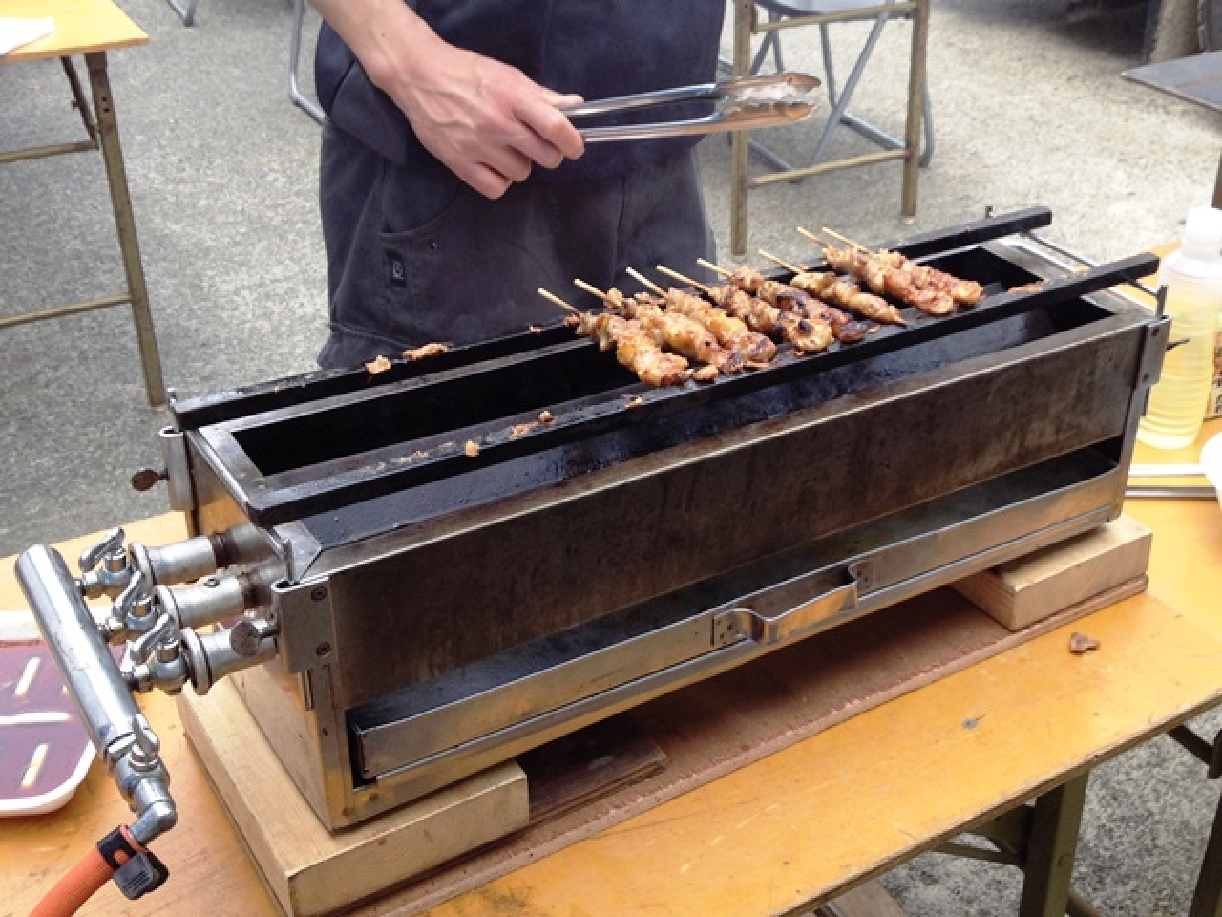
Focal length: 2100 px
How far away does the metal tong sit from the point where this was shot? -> 1.46 m
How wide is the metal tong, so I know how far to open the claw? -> 0.04 m
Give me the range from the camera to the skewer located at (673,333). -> 1.30 m
